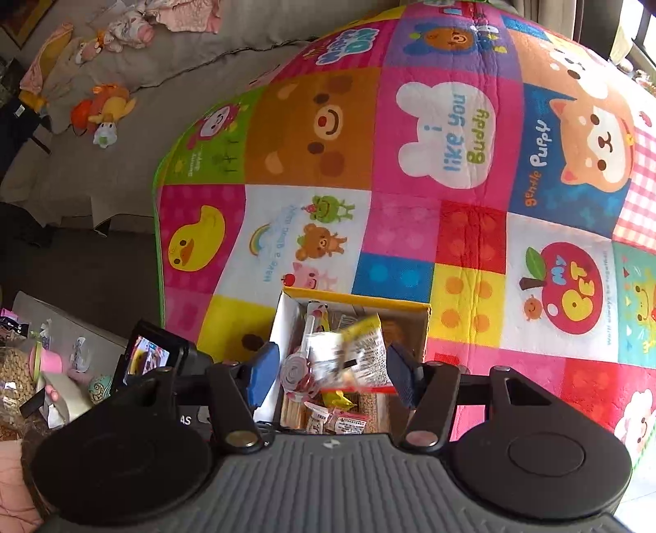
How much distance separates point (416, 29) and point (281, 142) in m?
0.303

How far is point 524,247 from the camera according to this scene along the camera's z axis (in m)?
0.359

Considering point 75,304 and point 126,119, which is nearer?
point 126,119

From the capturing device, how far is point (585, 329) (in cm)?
30.0

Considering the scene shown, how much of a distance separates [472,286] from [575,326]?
0.163 m

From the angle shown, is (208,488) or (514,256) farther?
(514,256)

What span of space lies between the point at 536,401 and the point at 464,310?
0.305 metres

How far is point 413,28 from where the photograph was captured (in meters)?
0.368

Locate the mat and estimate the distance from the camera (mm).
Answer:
[451, 143], 351 mm

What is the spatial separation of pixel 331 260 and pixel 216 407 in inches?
13.79

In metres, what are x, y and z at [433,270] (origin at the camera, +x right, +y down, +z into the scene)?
(0.130, -0.008, 0.378)

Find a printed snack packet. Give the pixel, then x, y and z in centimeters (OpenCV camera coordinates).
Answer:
(361,352), at (3.0, 7.8, 30.8)

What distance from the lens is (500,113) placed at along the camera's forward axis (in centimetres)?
31.0

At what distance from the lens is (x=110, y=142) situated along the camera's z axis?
0.868 m

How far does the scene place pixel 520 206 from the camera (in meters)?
0.365

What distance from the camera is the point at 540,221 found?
14.34 inches

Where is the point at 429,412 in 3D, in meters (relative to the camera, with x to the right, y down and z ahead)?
(0.024, 0.033, 0.066)

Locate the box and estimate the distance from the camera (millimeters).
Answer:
(356, 300), 308 millimeters

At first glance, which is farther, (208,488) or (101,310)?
(101,310)

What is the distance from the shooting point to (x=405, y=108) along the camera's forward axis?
348 mm
